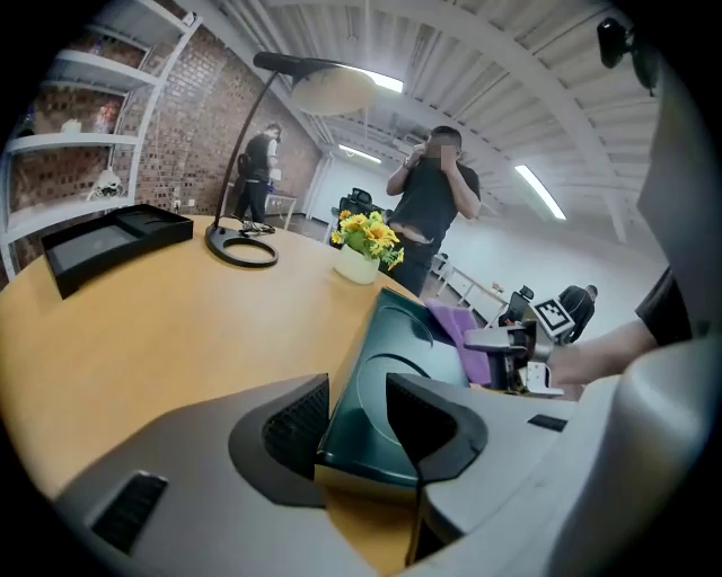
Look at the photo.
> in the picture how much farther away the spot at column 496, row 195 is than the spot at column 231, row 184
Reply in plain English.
Roughly 1.48 metres.
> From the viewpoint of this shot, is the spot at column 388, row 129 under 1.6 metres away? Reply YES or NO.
NO
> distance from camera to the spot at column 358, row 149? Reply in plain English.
That's 3.86 metres.
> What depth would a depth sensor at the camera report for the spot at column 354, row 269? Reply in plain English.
0.45 metres.
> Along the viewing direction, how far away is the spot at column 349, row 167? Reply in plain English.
Its depth is about 4.36 metres.
